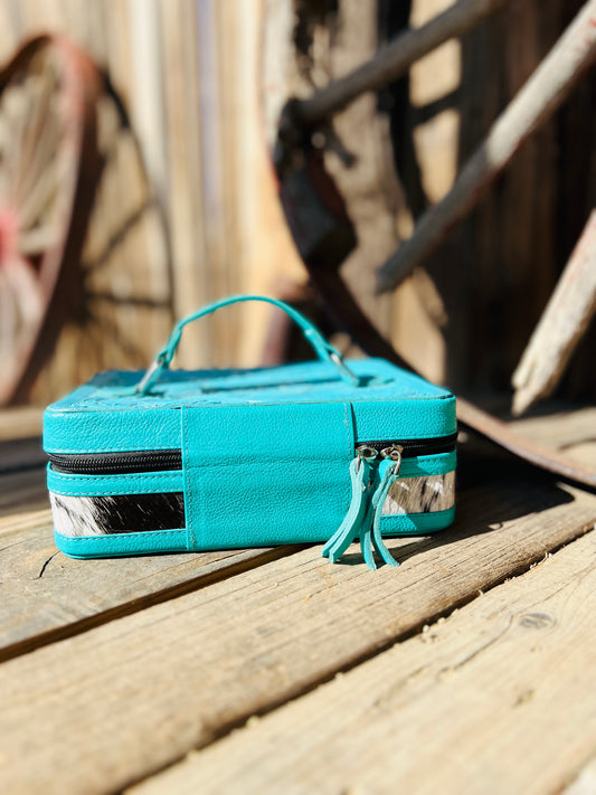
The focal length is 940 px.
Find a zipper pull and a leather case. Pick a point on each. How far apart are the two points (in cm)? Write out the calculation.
Zipper pull: at (379, 502), depth ≈ 50.0 cm
Leather case: at (252, 456), depth ≈ 50.1 cm
Gap in the image plane ≈ 7.2 cm
Depth gap = 50.1 − 50.0 = 0.1 cm
Distance = √(gap in the image plane² + depth gap²) = √(7.2² + 0.1²) = 7.2 cm
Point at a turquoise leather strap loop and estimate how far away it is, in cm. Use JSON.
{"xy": [209, 309], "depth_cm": 56.7}
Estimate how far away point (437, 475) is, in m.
0.525
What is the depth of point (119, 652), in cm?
42.4
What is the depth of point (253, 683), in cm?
40.5
